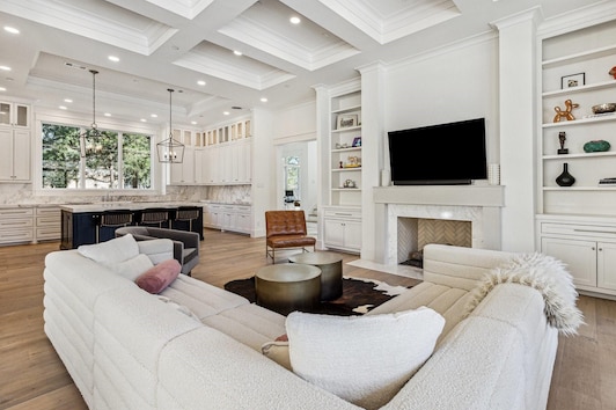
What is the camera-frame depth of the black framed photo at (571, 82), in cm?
374.4
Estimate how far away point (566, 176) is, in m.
3.71
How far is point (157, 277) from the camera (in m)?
2.33
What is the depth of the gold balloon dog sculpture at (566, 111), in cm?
375.4
